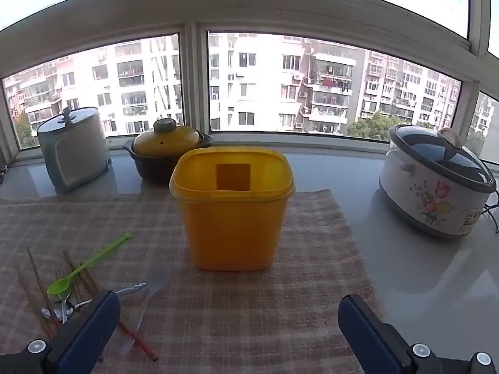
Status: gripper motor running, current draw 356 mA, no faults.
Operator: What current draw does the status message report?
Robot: The status message reports a current draw of 356 mA.
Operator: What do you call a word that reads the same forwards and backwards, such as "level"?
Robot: It is called a palindrome.
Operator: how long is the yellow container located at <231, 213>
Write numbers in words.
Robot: Seventeen centimetres
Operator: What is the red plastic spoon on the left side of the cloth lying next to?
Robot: The plastic spoon is green, not red, and it lies among thin sticks and metal cutlery.
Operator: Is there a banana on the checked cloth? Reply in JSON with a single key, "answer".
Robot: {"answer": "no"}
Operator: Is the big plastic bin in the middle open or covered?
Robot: Open at the top
